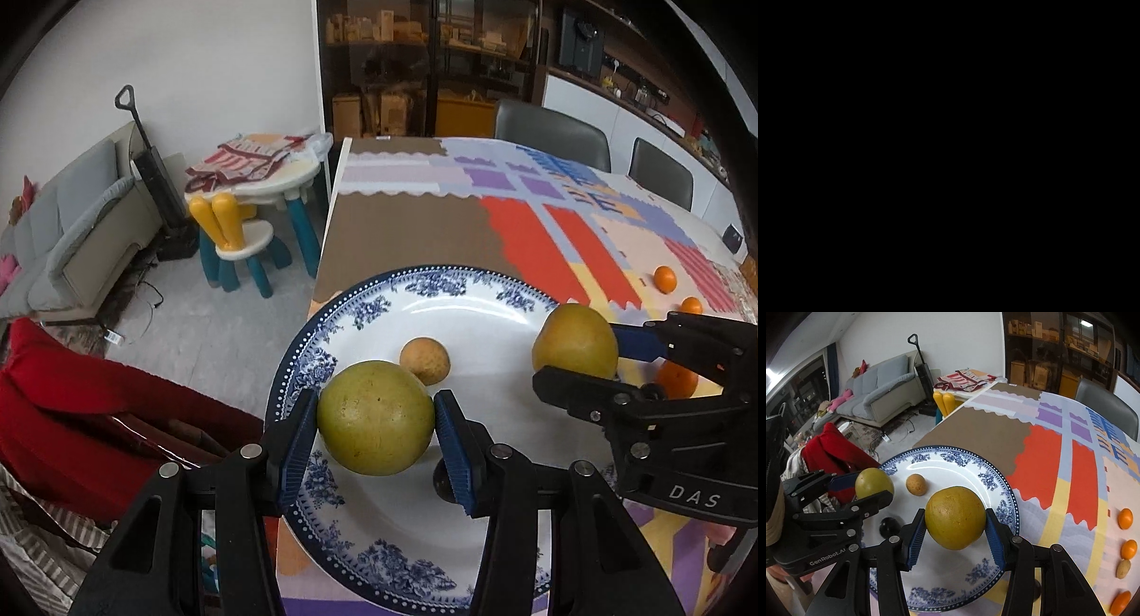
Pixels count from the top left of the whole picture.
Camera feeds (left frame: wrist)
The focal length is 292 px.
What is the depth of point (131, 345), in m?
1.04
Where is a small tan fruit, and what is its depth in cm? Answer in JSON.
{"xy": [425, 360], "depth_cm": 14.9}
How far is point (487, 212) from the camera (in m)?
0.29
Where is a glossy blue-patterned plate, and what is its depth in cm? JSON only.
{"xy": [379, 303], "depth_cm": 19.0}
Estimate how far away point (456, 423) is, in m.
0.09
